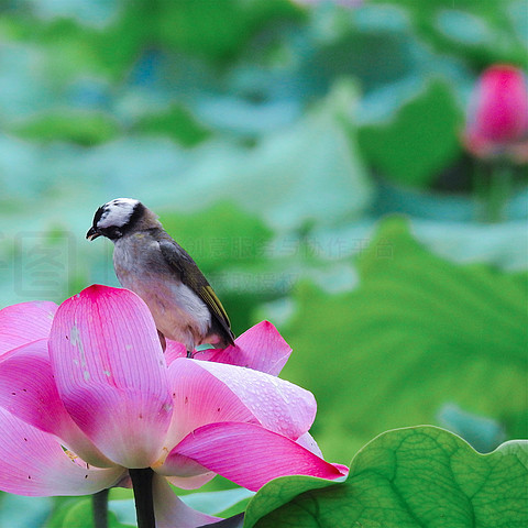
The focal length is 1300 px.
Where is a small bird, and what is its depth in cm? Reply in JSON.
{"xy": [162, 275], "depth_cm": 82.8}
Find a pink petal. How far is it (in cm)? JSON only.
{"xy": [2, 444], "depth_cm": 75.5}
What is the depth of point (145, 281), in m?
0.83
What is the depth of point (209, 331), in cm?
84.2
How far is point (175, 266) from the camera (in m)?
0.84
